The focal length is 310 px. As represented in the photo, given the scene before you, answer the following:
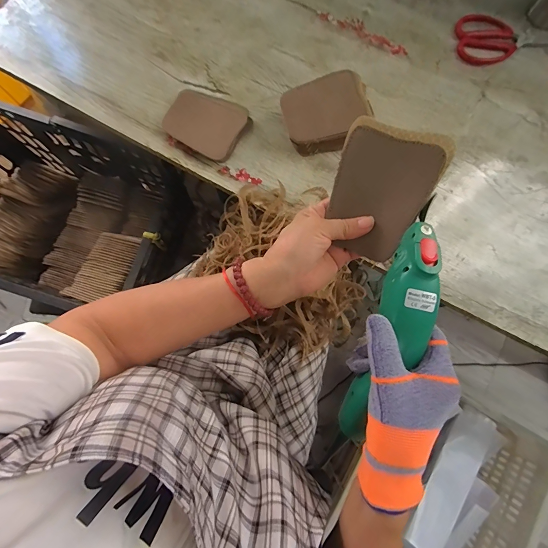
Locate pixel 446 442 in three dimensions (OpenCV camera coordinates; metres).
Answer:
(0.406, 0.395, 0.734)

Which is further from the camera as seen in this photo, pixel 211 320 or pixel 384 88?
pixel 384 88

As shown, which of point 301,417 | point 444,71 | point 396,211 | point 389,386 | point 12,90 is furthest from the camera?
point 12,90

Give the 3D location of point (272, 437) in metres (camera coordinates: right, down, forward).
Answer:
(-0.001, 0.150, 0.286)

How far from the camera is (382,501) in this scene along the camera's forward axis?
9.67 inches

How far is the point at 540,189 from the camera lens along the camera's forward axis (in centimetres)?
49.3

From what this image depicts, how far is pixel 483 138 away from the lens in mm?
512

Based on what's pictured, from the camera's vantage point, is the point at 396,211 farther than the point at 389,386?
Yes

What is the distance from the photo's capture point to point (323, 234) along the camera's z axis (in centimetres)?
29.7

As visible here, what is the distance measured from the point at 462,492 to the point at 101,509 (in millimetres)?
787

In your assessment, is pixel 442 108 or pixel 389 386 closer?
pixel 389 386

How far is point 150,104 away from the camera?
0.499m

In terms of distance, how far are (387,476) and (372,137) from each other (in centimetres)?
28.6

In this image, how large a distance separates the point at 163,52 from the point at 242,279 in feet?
1.585

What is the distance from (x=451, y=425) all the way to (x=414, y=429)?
26.17 inches

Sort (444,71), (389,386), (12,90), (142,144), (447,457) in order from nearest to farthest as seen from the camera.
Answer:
(389,386)
(142,144)
(444,71)
(447,457)
(12,90)

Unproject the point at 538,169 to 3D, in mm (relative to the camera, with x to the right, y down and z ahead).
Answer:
(425, -168, 502)

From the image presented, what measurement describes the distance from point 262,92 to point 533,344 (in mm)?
557

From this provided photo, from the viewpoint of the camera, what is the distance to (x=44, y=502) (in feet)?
0.529

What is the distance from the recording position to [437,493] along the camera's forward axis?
680 millimetres

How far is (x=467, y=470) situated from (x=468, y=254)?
53.8 centimetres

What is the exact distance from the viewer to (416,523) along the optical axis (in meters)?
0.653

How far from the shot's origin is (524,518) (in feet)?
2.058
